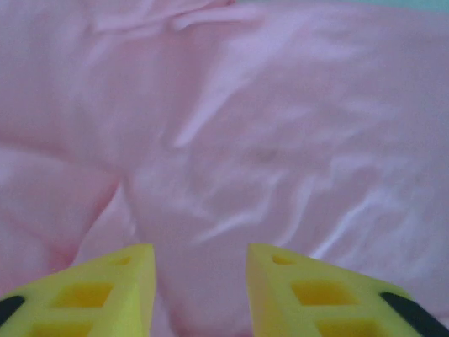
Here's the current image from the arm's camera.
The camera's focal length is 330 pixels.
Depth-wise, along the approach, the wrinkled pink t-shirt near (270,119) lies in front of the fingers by 0.12 metres.
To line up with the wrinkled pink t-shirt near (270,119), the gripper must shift right.
